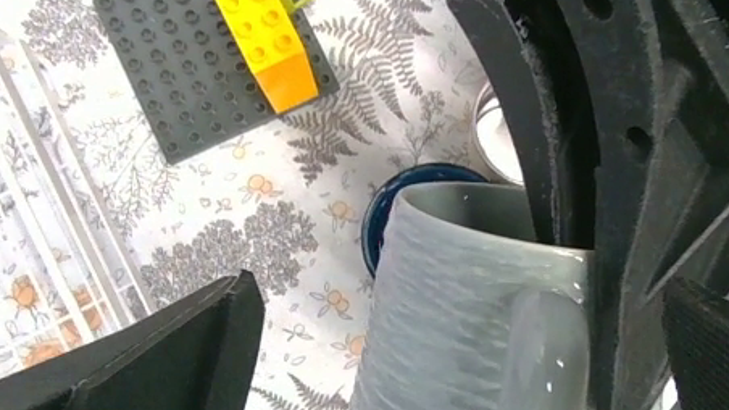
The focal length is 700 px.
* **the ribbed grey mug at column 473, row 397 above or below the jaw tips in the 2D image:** below
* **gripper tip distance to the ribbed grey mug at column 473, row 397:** 4.6 cm
